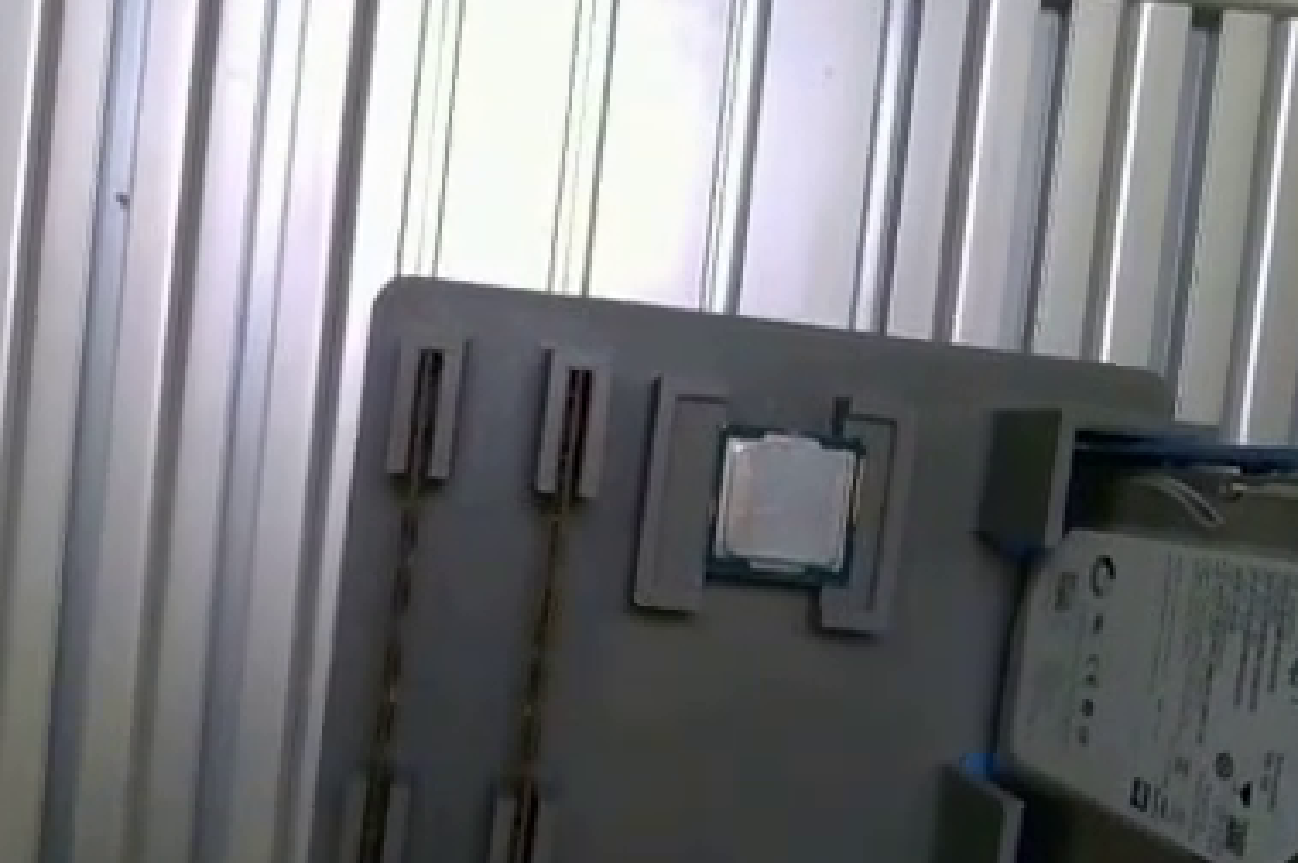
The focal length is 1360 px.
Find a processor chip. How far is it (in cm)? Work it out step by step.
Location: (785, 505)
Edges: (716, 496), (856, 513)
Span in the image = √((856 - 716)² + (513 - 496)²) = 141 px
Real span ≈ 3.5 cm
Depth = focal length · real span / span in the image = 1360 · 3.5 / 141 = 33.8 cm
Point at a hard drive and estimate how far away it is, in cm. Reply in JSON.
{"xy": [1231, 724], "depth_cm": 25.2}
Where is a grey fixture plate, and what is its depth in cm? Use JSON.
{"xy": [734, 792], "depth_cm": 34.7}
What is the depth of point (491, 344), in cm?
34.0
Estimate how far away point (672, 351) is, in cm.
34.1
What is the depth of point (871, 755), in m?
0.347
